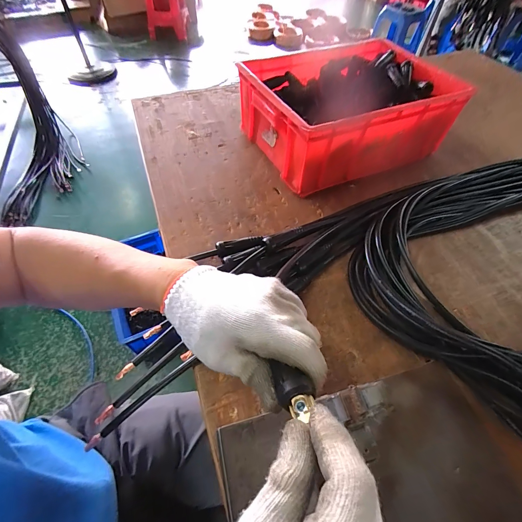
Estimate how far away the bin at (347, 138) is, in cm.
65.0
